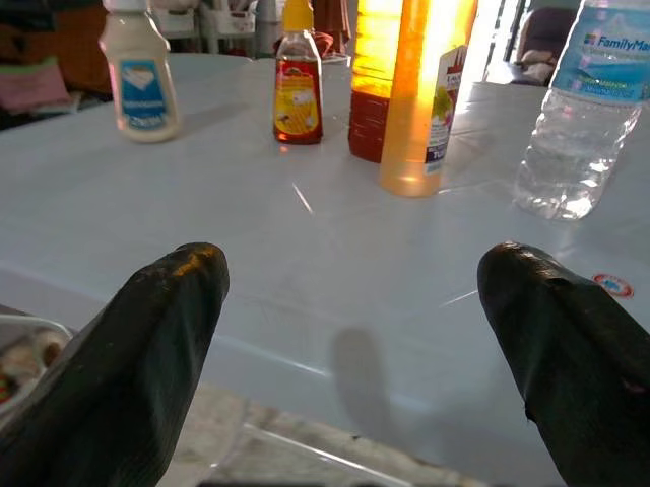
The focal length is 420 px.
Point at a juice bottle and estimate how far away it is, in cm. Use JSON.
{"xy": [432, 50], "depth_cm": 28.8}
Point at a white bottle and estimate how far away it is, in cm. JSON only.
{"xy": [132, 43], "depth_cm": 39.3}
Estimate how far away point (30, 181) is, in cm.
35.9
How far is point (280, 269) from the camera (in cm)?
26.5
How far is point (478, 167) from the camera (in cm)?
42.4
